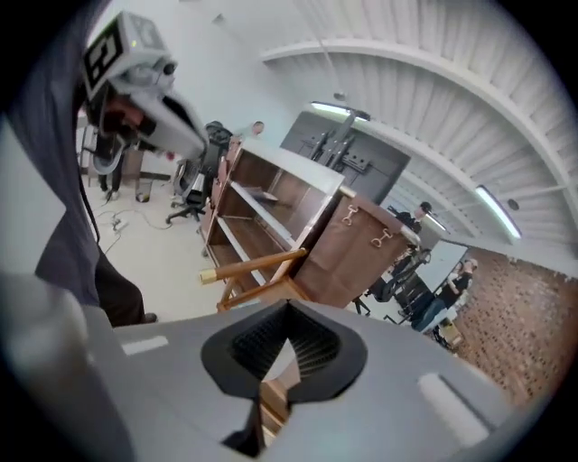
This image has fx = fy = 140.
Which one's nearer, pixel x=176, y=251 or pixel x=259, y=266? Answer in a sentence. Pixel x=259, y=266 is closer.
Can you measure pixel x=393, y=157 to pixel x=373, y=169? Answer in a sentence. It's about 20.3 cm.
whats closer to the camera pixel x=373, y=169 or pixel x=199, y=232
Tell me briefly. Looks like pixel x=373, y=169.
